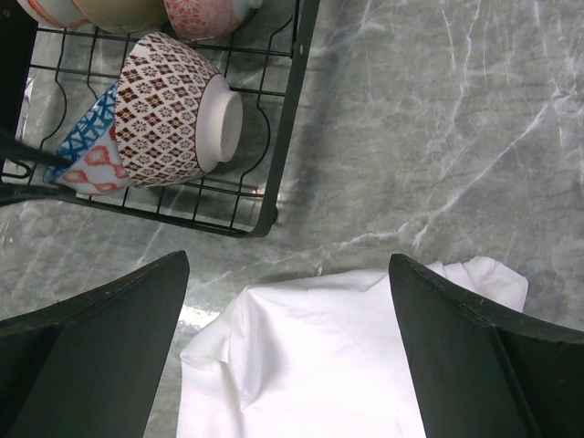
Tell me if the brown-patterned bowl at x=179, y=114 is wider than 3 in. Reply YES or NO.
YES

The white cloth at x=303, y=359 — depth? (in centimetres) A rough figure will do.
31 cm

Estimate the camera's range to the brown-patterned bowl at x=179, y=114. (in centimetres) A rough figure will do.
24 cm

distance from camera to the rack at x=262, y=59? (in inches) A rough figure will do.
13 in

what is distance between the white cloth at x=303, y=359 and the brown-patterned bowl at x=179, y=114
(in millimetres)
219 mm

